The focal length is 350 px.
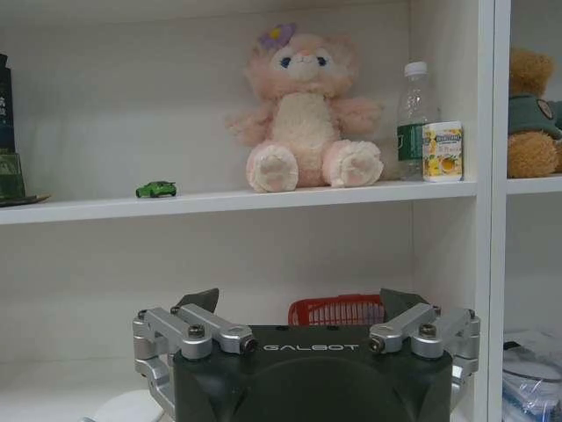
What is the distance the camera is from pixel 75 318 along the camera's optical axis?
0.73 meters

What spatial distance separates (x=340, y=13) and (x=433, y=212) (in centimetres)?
40.3

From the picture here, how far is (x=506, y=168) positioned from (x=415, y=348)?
16.01 inches

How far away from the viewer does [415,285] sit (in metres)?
0.69

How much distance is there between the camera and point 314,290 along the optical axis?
2.331ft

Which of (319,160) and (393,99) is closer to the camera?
(319,160)

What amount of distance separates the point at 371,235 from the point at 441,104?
0.28 metres

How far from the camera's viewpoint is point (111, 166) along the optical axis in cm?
68.7

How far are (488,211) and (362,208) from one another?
26.6cm

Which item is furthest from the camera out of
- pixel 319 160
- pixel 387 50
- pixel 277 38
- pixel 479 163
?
pixel 387 50

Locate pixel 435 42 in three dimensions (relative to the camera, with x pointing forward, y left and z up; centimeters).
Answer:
(53.5, -23.9, 27.0)

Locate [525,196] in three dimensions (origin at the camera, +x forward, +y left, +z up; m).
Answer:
(0.677, -0.478, 0.039)

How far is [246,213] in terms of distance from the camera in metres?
0.69

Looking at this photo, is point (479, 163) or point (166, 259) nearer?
point (479, 163)

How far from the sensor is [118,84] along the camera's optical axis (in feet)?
2.18

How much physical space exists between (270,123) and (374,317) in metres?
0.43

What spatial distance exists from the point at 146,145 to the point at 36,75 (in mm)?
249

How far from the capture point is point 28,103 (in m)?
0.67

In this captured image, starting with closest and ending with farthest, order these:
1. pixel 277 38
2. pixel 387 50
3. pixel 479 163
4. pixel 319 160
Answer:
pixel 479 163 < pixel 319 160 < pixel 277 38 < pixel 387 50

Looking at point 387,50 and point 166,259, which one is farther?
point 166,259

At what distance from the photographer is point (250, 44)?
0.65 meters

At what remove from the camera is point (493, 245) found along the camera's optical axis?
0.45m

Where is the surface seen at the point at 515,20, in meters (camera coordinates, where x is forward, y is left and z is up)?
(0.632, -0.426, 0.359)
